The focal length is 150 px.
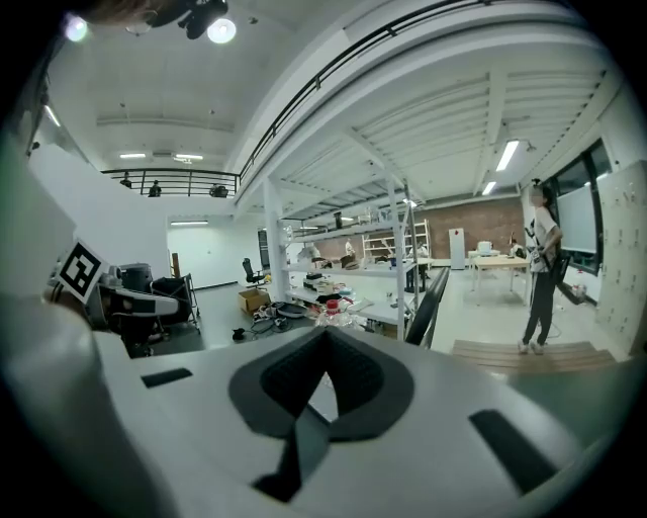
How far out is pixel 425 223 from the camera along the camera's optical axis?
16.339 feet

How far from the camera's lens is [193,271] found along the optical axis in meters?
4.277

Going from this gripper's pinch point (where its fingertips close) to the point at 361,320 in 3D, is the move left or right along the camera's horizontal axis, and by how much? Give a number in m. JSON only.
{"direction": "right", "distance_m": 0.500}

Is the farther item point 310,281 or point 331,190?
point 331,190

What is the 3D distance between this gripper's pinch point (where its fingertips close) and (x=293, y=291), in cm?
249.2

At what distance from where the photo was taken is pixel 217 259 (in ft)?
16.111

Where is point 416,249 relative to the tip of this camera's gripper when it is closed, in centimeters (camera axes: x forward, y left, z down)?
(142.7, -99.2, -10.1)

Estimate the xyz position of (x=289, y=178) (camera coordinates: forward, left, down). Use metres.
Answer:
(3.174, 0.820, -1.689)

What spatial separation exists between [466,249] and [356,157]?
4724 mm

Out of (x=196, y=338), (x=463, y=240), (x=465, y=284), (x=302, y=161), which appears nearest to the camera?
(x=196, y=338)

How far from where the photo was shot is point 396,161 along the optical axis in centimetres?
260.0

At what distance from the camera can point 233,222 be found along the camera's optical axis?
532.7cm

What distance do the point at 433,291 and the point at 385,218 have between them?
100.6cm

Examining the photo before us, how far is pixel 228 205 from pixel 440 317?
5.974 metres

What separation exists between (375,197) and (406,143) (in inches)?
52.50

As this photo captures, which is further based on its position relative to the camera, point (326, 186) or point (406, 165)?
point (326, 186)

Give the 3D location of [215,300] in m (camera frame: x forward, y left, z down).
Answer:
(3.172, 2.698, 1.156)

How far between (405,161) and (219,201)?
5.040 m

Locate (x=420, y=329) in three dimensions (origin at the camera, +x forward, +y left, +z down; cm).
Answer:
(30.3, -21.9, 17.7)

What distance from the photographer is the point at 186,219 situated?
4093mm

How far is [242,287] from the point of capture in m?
4.589

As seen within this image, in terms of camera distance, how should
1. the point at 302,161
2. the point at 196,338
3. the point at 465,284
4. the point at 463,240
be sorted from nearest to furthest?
the point at 196,338, the point at 302,161, the point at 465,284, the point at 463,240

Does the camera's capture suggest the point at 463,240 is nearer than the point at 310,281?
No

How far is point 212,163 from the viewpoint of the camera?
5212mm

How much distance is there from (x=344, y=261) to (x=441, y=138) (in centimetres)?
252.6

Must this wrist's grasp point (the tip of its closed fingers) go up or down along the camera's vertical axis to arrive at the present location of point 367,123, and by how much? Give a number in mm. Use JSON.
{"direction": "up", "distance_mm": 1815}

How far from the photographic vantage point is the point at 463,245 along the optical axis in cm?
404.4
